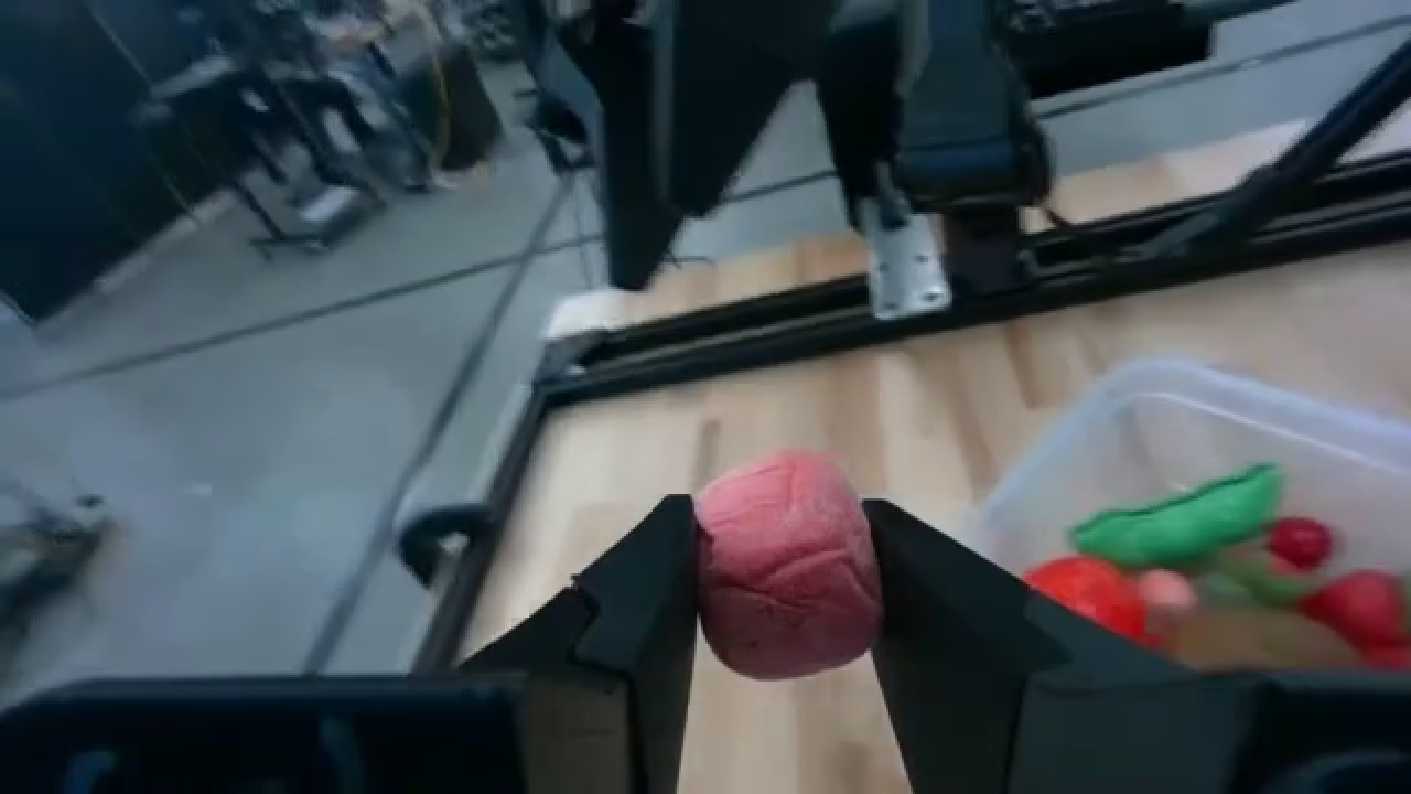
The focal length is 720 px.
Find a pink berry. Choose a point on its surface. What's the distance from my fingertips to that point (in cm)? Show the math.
Where the fingertips would meet: at (778, 529), depth ~ 11.0 cm
Pink berry: at (788, 561), depth ~ 9.7 cm
Ahead = object depth - fingertip depth = 9.7 - 11.0 = -1.3 cm
Right of the fingertips ~ 0.0 cm
Down from the fingertips ~ 0.2 cm
Total distance = sqrt(ahead**2 + right**2 + down**2) = sqrt((-1.3)**2 + 0.0**2 + 0.2**2) = 1.3 cm
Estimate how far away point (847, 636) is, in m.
0.10
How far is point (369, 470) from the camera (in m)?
2.04
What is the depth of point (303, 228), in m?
3.60
